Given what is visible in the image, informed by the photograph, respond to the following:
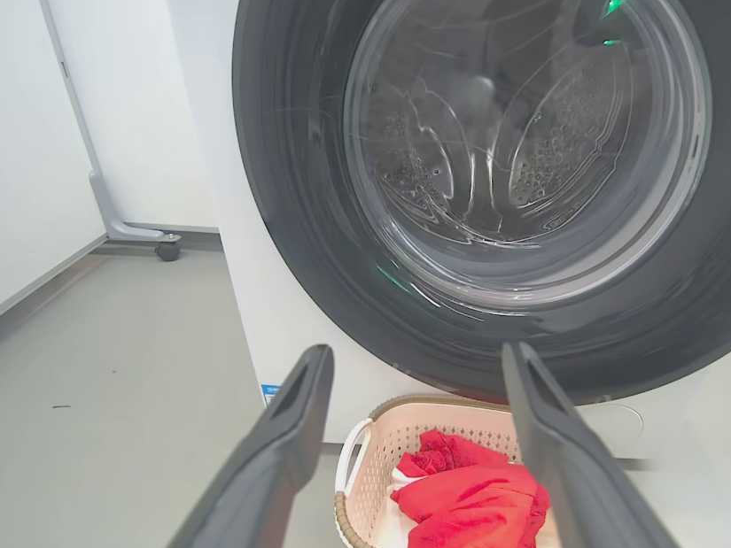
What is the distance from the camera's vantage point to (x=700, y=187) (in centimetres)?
34.6

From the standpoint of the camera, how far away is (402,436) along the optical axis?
52.4 centimetres

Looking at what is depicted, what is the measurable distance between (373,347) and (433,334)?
67 millimetres

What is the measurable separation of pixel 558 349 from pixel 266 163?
0.335 metres

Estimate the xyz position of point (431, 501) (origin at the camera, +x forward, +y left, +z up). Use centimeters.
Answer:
(43.8, -7.2, -24.5)

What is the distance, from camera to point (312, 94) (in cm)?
38.9

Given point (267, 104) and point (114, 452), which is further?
point (114, 452)

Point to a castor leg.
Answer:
(167, 251)

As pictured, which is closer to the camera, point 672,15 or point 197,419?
point 672,15

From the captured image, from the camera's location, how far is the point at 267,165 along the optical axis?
41.2cm

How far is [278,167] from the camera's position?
16.25 inches

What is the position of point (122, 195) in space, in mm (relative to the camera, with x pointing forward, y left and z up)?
(1141, 592, 192)

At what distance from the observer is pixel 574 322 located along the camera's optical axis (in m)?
0.415

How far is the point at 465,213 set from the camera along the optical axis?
1.538 ft

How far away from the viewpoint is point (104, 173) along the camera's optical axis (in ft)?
3.670

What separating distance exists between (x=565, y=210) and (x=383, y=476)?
37.0 centimetres

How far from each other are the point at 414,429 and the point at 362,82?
39.0 centimetres
